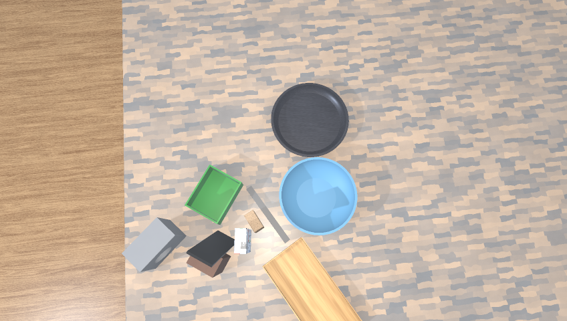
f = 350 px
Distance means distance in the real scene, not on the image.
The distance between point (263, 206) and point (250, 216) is 0.052 metres.
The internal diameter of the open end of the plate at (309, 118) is 0.143 metres.
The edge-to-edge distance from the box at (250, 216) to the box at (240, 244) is 0.004 metres.
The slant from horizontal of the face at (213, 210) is 0 deg.
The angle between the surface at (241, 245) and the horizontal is 0 deg.
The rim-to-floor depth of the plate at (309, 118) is 0.015 metres.
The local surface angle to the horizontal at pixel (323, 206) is 0 deg.
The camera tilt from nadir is 13 deg.
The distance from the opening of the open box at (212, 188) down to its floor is 0.030 metres.
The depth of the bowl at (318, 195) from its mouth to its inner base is 0.034 metres.
